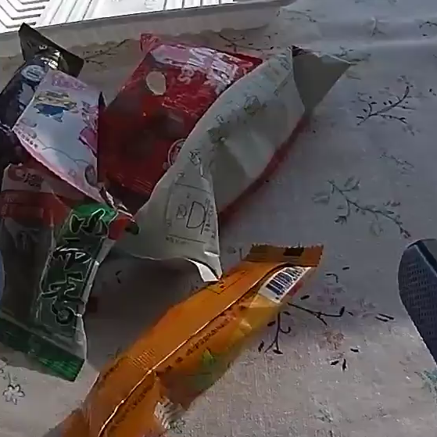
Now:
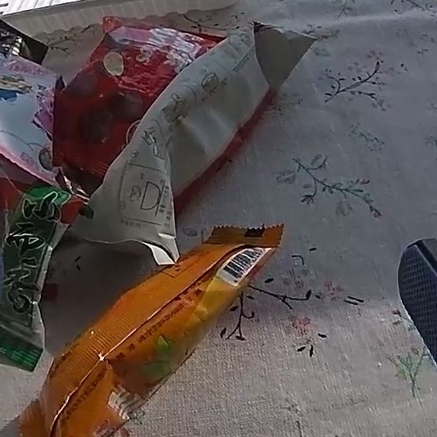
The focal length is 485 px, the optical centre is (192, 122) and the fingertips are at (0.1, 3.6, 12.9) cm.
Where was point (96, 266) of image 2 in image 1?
[137, 280]
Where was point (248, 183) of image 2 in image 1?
[285, 203]
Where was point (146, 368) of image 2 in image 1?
[191, 380]
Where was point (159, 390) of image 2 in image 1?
[200, 401]
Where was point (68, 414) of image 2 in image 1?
[116, 424]
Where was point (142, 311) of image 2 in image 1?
[188, 326]
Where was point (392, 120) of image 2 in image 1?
[421, 144]
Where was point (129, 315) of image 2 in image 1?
[175, 330]
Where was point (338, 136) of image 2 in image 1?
[369, 158]
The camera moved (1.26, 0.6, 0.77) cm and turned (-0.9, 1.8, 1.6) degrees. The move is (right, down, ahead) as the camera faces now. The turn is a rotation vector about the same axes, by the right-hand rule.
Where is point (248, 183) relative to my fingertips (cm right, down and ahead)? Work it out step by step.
Same point in image 1: (285, 203)
Lens distortion: small
With the camera's turn undone = (285, 203) rotated by (0.9, -1.8, -1.6) degrees = (271, 192)
Disparity in x = 271 - 248 = 23 px
Pixels from centre = 271 - 192 = 79 px
Depth = (focal length · move right - pixels from centre · move ahead) / disparity = (485 · 1.26 - 79 · 0.77) / 23 = (611.1 - 60.83) / 23 = 550.27 / 23 = 23.9 cm
Right of the camera = (x - centre x) · depth / focal length = (248 - 192) · 23.9 / 485 = 2.8 cm
Down from the camera = (y - centre y) · depth / focal length = (183 - 122) · 23.9 / 485 = 3.0 cm
From the fingertips = (right, down, depth) - fingertips = (2.8, 3.0, 23.9) - (0.1, 3.6, 12.9) = (2.7, -0.6, 11.0) cm
Between the fingers? no
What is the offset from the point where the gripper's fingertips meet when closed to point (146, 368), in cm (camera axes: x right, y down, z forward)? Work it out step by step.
Same point in image 1: (191, 380)
Lens distortion: too large to triangulate
Depth by eye ≈ 14.7 cm
Right of the camera ≈ -1.5 cm
Down from the camera ≈ 8.2 cm
From the fingertips = (right, down, depth) - fingertips = (-1.5, 8.2, 14.7) - (0.1, 3.6, 12.9) = (-1.6, 4.6, 1.8) cm
Between the fingers? no
